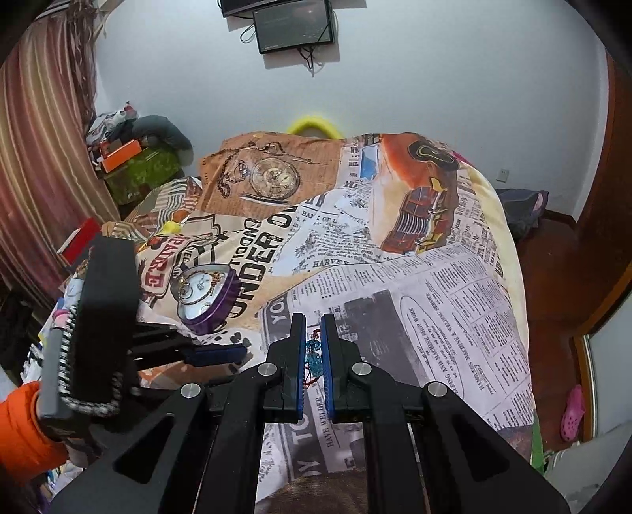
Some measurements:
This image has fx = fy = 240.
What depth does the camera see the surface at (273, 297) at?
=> 0.287 m
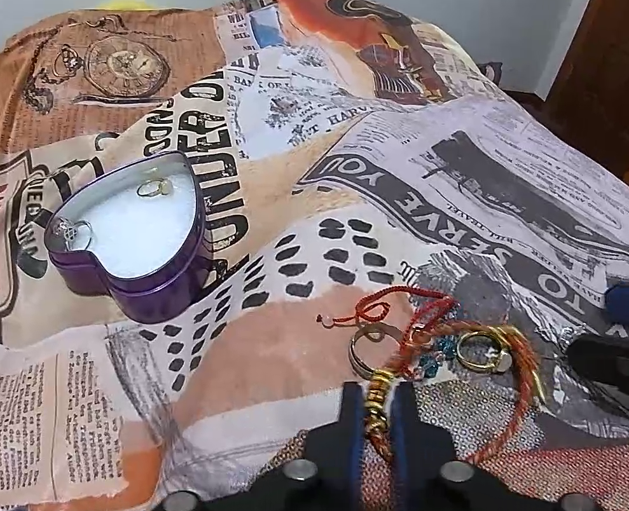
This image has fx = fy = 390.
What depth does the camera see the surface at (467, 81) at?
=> 0.469 m
